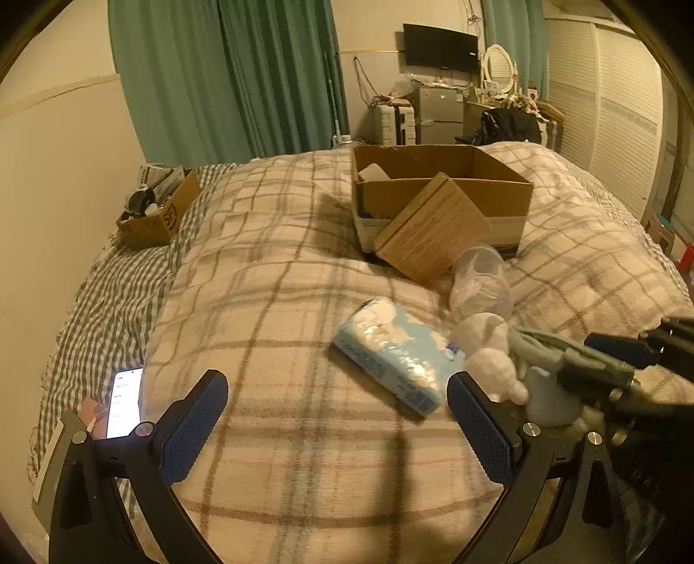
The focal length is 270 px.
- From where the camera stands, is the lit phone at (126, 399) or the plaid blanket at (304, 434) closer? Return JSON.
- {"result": "plaid blanket"}
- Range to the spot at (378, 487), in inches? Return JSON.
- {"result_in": 4.0}
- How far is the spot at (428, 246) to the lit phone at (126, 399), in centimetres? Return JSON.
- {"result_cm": 44.7}
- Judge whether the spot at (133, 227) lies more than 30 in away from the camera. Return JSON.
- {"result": false}
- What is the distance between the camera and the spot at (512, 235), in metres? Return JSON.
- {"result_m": 0.280}
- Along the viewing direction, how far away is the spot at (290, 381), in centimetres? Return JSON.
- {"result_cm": 14.5}
